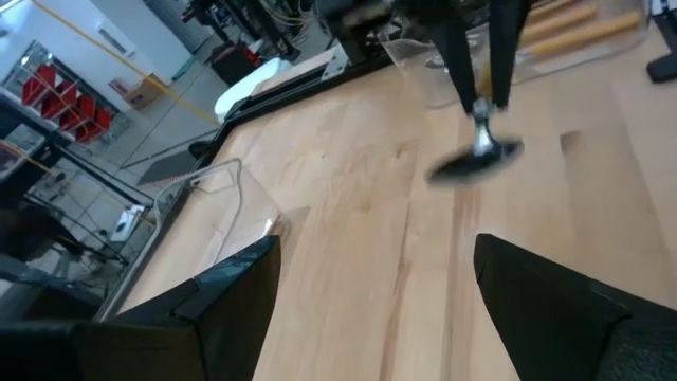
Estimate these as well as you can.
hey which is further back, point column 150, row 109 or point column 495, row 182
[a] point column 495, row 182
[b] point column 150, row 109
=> b
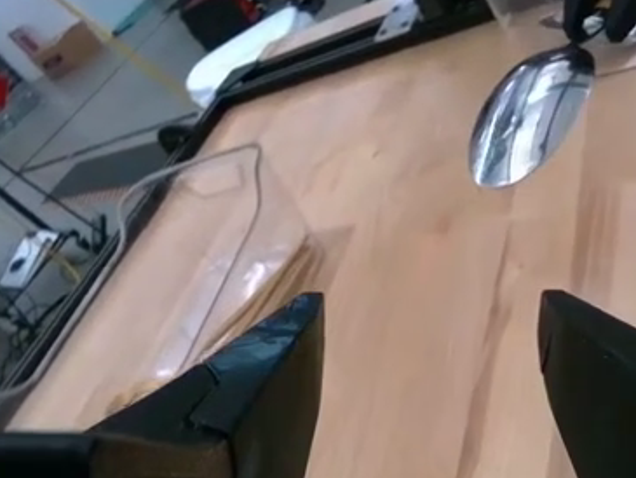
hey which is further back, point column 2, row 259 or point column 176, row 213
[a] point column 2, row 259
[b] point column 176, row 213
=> a
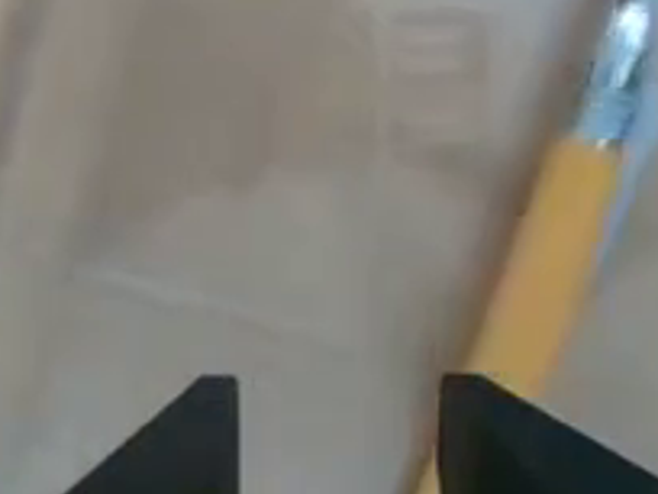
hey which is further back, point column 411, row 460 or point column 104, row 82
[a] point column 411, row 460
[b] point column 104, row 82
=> a
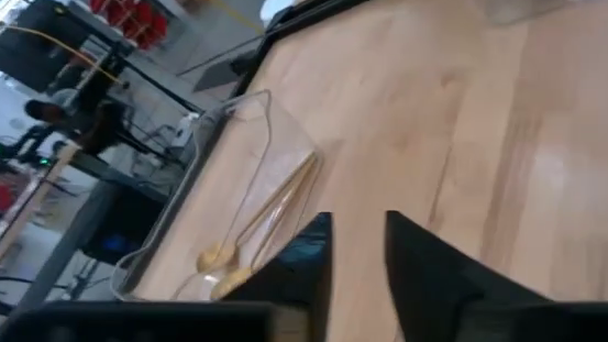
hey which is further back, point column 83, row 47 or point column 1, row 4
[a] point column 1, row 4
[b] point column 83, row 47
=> a
